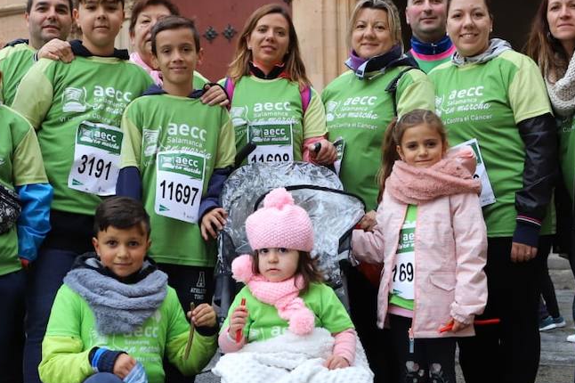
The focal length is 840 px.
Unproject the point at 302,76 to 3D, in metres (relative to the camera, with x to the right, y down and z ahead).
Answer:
(0.07, -0.51, 3.69)

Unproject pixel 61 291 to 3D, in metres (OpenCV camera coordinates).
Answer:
(-0.78, 0.35, 2.94)

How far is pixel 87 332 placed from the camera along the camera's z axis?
9.43ft

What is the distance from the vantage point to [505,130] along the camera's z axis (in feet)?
11.1

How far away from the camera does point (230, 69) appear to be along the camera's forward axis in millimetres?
3750

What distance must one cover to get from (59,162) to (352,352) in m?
1.46

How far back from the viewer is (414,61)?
3724mm

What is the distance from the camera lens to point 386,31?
361 centimetres

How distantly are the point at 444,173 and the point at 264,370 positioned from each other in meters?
1.00

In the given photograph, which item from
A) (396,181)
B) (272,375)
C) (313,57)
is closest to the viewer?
(272,375)

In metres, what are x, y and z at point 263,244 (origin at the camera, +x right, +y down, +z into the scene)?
(-0.08, 0.18, 2.83)

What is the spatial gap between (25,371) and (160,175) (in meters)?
0.90

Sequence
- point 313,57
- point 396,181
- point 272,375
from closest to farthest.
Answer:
1. point 272,375
2. point 396,181
3. point 313,57

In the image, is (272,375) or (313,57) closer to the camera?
(272,375)

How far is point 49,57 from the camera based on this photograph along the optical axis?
350 cm

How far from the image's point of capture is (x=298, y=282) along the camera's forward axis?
2872mm

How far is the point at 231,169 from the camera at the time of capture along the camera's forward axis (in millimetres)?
3483

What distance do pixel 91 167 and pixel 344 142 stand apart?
3.50 feet

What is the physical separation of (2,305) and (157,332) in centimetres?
61

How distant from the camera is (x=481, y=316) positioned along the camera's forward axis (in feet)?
11.1

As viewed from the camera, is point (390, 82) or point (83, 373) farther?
point (390, 82)

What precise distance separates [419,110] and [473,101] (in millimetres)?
378

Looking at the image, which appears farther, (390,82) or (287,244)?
(390,82)
